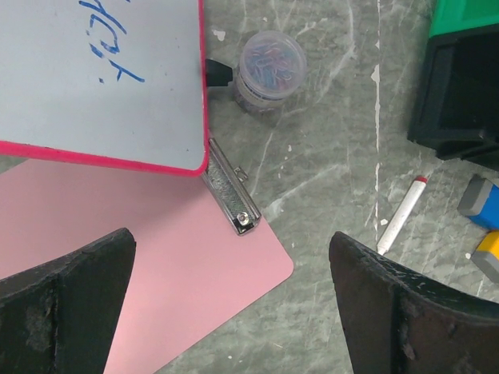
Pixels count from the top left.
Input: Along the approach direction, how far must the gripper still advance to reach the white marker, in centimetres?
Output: 16.3
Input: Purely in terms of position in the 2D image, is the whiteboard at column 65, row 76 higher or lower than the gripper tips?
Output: higher
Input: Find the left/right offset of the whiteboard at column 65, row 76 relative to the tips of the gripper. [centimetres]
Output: 9.1 left
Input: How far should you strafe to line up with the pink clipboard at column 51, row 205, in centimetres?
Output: 16.5 left
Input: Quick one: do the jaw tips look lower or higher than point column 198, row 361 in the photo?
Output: higher
